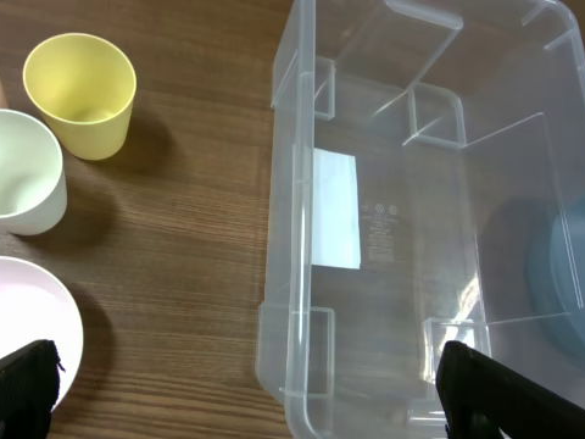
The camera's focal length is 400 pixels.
**Say whether I should move up or down, in my camera's view, to point at the yellow plastic cup.**
Up.

**How far in the gripper's pointing direction does the yellow plastic cup lie beyond the fingertips? Report lengths in centimeters. Round it.**
27 centimeters.

**Give the horizontal offset in the image from the fingertips to the yellow plastic cup. Report lengths in centimeters. Round it.**
14 centimeters left.

